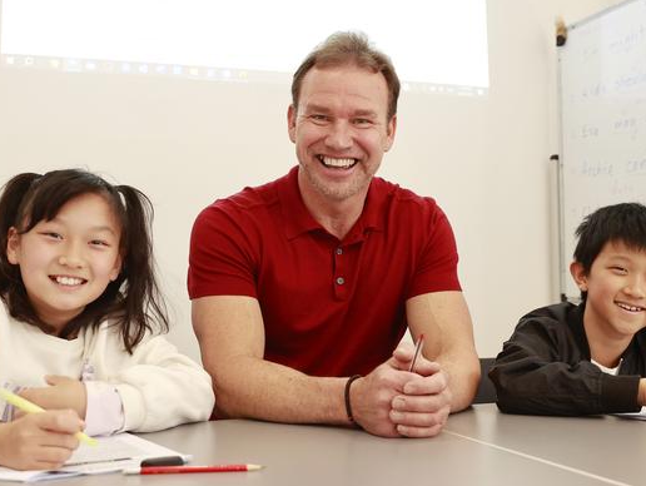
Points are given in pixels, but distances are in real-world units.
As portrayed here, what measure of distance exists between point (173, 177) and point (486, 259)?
1.30 metres

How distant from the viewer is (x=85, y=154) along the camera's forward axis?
9.38 feet

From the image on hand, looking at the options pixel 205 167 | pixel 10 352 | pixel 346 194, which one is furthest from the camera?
pixel 205 167

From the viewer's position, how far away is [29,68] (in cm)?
279

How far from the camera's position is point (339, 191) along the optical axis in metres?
1.79

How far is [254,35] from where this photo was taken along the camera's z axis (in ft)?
10.0

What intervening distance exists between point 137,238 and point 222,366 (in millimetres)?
280

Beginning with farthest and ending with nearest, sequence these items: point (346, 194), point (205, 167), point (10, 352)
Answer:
point (205, 167)
point (346, 194)
point (10, 352)

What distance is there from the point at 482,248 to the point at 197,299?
196 centimetres

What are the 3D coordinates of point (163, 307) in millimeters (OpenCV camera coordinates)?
(-523, 211, 2807)

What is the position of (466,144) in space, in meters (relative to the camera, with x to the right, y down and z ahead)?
(0.58, -0.40, 3.41)

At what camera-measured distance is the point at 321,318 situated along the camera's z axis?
5.80 ft

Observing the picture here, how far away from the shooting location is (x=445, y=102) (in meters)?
3.37

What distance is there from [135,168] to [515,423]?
6.33 feet

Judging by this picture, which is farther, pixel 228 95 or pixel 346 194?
pixel 228 95

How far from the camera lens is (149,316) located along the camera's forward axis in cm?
154

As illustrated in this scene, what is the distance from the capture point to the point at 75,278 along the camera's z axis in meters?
1.44

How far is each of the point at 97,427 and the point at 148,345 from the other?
261 mm

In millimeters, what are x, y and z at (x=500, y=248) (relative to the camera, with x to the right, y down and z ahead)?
(724, 23, 3446)

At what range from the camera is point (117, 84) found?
290cm

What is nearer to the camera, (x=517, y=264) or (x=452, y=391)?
(x=452, y=391)

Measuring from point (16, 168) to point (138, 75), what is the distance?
51 centimetres

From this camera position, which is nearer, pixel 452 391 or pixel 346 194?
pixel 452 391
